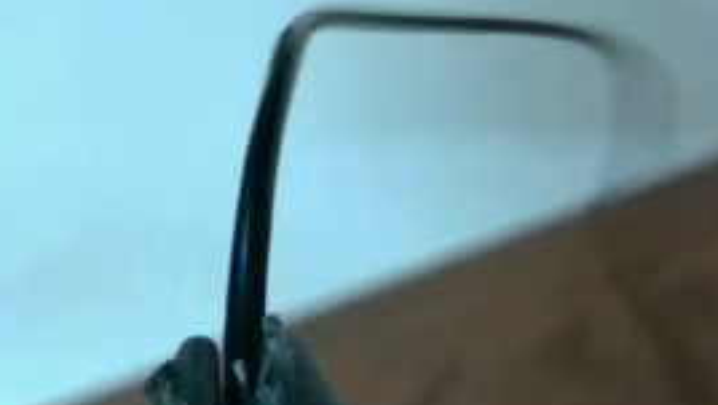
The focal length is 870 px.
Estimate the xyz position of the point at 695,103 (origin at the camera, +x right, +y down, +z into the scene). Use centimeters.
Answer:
(17.7, -5.5, 49.5)

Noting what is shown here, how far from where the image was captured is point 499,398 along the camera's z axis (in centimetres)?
51.7

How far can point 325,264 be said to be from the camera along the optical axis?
1.758ft

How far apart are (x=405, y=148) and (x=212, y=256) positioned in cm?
12.9

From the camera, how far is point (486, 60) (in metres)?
0.42

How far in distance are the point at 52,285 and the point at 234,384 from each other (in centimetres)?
43.7

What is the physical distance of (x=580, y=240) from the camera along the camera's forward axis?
1.791 ft

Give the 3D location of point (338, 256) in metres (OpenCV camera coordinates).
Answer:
(-0.014, 0.031, 0.533)

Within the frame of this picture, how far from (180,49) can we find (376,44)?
90 mm

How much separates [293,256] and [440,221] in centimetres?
8.9

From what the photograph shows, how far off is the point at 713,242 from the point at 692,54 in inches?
4.61

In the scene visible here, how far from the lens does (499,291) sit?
547 mm

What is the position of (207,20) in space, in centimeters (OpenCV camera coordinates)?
(-6.5, -7.8, 36.2)

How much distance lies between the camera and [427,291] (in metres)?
0.56

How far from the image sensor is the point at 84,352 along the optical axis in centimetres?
55.5

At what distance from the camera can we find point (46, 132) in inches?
15.37

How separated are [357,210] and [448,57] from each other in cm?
11.8

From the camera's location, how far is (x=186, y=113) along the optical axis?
403 mm
